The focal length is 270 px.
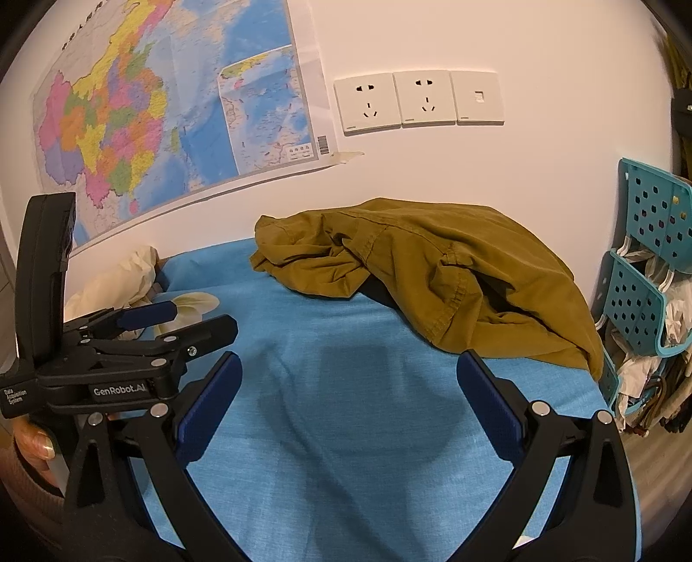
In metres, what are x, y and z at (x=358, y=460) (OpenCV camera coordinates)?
(0.007, 0.110, 0.138)

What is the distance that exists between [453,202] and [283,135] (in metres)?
0.257

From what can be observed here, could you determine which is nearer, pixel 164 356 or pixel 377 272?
pixel 164 356

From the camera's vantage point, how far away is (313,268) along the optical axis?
29.7 cm

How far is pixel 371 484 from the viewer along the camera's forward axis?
0.123 m

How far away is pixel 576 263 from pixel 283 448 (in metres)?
0.518

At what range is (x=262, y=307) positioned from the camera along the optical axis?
1.001 feet

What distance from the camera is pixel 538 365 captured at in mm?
155

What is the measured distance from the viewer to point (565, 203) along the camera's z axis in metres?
0.309

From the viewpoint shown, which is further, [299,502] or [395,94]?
[395,94]

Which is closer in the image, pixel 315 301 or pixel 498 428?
pixel 498 428

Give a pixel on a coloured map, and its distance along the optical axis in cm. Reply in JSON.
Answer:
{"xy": [143, 121], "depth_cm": 31.3}

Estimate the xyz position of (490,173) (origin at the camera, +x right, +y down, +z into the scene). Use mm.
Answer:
(203, -152, 317)

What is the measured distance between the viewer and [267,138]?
1.105 feet

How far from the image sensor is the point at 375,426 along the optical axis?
15.6 centimetres

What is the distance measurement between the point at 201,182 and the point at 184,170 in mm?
44

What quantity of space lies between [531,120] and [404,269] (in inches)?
12.62

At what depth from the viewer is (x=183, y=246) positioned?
1.424 ft
